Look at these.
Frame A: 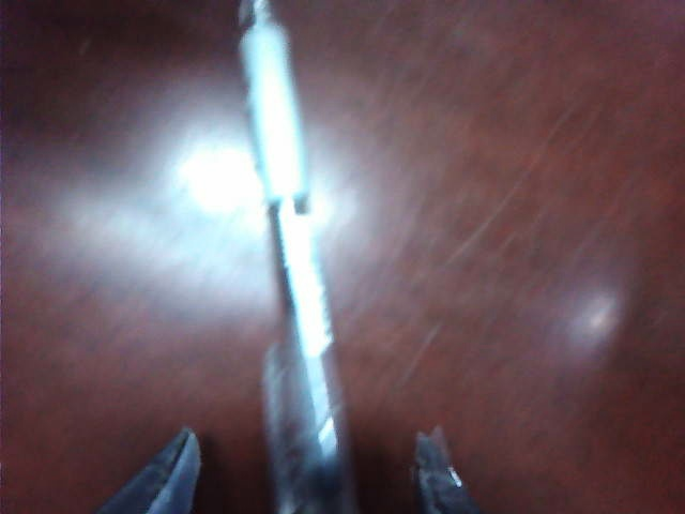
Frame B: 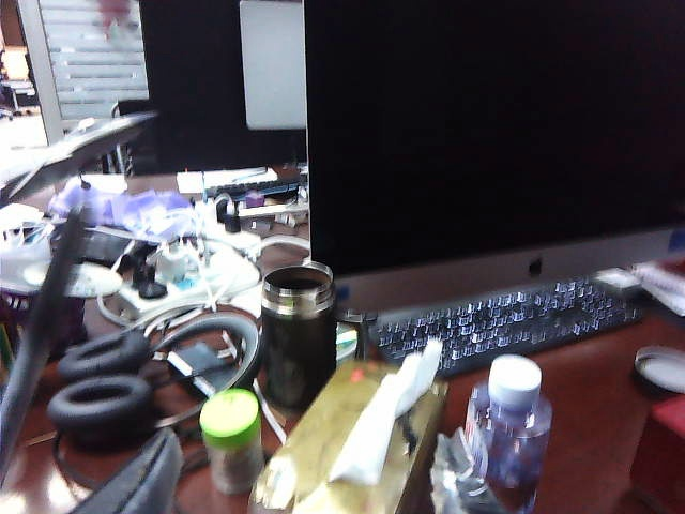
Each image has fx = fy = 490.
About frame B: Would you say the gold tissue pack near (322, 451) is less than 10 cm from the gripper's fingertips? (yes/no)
no

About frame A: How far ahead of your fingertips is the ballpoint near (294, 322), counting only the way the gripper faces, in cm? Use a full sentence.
The forward distance from the fingertips along the gripper's pointing direction to the ballpoint near (294, 322) is 2.7 cm.

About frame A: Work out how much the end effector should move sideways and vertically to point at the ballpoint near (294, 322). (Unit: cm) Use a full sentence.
Aligning the claw with the ballpoint near (294, 322) in the tool frame takes 0.4 cm to the left and 0.9 cm up.

